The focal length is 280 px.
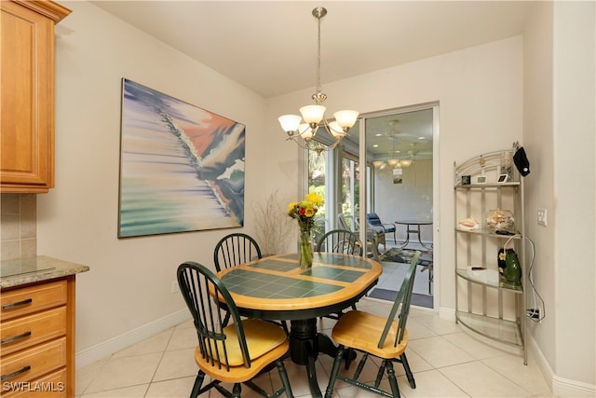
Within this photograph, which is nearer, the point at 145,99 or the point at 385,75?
the point at 145,99

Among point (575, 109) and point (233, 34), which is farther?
point (233, 34)

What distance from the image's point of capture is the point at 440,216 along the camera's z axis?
2.96 m

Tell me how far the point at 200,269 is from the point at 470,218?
252cm

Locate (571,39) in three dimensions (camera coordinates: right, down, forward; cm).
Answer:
(172, -100, 173)

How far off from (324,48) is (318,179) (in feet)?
5.74

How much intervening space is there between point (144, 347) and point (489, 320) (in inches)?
126

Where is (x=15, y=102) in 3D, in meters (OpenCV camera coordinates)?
(-1.57, -0.54, 1.53)

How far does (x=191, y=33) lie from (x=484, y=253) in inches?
140

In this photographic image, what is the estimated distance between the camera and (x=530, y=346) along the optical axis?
2.23 meters

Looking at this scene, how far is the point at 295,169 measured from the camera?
12.9 feet

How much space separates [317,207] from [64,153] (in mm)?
1890

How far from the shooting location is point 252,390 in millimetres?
1634

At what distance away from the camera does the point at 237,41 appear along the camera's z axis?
271 cm

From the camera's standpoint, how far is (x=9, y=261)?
170cm

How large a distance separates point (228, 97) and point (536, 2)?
120 inches

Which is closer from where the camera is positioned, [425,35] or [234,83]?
[425,35]

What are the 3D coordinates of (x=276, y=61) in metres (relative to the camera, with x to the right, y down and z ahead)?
(-0.25, -1.55, 3.09)

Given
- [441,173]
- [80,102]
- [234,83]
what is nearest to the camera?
[80,102]

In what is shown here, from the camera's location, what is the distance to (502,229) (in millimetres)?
2426

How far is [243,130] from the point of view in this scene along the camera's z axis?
370 cm

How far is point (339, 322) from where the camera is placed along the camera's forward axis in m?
1.83

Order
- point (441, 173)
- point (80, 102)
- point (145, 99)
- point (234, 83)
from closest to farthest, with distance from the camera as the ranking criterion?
point (80, 102), point (145, 99), point (441, 173), point (234, 83)
